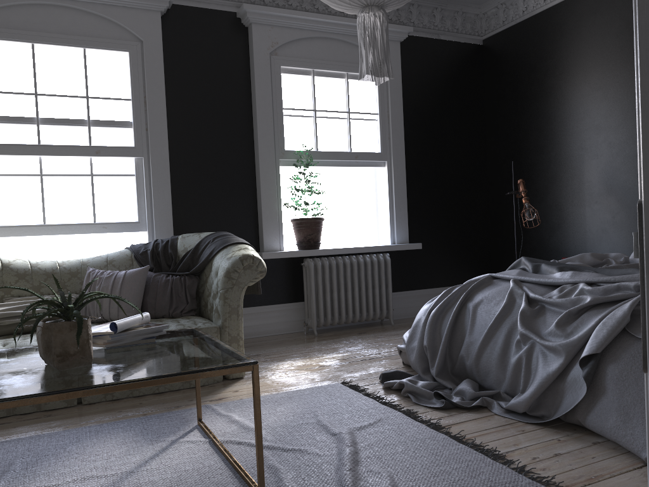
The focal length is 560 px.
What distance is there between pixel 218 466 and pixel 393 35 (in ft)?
18.0

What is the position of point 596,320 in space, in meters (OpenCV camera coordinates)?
(1.39, 0.34, 2.87)

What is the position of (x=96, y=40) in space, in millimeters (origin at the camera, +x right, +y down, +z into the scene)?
(-2133, -2007, 5260)

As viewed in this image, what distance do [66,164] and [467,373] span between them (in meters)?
4.02

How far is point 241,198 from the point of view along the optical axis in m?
5.99

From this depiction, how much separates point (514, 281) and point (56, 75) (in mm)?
4367

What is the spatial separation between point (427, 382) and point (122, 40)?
167 inches

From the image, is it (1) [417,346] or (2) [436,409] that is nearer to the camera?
(2) [436,409]

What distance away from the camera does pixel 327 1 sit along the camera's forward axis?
301 centimetres

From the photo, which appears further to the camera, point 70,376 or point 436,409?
point 436,409

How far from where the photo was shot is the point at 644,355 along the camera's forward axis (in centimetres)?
96

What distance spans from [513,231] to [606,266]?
2939mm

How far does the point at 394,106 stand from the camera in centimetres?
665

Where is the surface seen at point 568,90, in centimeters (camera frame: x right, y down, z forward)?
(270, -182, 624)

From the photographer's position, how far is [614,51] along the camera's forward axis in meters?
5.70

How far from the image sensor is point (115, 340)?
261cm

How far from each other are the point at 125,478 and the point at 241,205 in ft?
12.4

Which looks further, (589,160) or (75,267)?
(589,160)

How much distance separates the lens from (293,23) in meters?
6.03

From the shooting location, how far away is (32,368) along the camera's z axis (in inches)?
90.6

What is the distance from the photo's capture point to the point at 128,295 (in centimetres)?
446

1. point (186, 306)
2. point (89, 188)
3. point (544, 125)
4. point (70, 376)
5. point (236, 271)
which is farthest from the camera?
point (544, 125)

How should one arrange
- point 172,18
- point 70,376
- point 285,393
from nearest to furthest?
point 70,376 → point 285,393 → point 172,18
